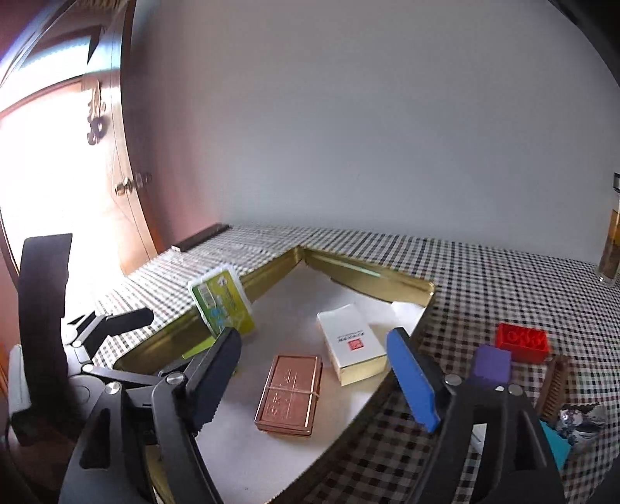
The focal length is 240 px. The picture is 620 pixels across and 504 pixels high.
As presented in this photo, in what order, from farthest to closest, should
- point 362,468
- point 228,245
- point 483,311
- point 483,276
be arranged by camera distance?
point 228,245 > point 483,276 > point 483,311 > point 362,468

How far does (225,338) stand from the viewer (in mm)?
95

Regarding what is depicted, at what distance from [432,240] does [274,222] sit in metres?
0.379

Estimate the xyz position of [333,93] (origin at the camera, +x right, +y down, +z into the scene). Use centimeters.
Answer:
(3.9, -33.4, 36.8)

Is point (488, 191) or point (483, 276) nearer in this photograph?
point (483, 276)

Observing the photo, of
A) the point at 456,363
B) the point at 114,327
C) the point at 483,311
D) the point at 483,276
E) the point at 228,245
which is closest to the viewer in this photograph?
the point at 114,327

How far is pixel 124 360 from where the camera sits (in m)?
0.172

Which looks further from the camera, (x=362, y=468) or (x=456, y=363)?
(x=456, y=363)

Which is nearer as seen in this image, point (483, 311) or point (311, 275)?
point (483, 311)

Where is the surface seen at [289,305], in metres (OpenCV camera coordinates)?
(-0.028, 0.047, 0.282)

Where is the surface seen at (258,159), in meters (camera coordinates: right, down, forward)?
(-0.132, -0.261, 0.525)

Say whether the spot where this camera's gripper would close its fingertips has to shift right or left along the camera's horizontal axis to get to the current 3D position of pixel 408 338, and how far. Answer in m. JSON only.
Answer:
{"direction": "right", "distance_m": 0.042}

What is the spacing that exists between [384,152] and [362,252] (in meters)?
0.194

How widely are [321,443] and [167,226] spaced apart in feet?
3.286

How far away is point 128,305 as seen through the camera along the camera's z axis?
1.115ft

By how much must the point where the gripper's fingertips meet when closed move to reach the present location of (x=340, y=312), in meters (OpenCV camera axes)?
(0.026, 0.008, 0.100)

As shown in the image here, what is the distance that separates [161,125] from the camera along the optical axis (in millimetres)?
616

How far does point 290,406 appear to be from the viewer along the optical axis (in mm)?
156

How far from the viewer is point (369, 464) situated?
122 mm

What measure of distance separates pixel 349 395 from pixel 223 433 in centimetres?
10.9

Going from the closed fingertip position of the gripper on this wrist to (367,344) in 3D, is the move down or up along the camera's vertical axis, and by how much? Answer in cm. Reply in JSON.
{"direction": "down", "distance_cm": 2.8}

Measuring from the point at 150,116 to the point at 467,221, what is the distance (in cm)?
107.4

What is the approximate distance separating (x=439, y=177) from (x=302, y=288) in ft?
1.018

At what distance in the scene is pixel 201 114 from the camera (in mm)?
529

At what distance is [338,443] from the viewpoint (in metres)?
0.109

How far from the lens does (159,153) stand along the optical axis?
0.687 m

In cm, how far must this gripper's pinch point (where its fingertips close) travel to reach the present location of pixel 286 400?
7.5
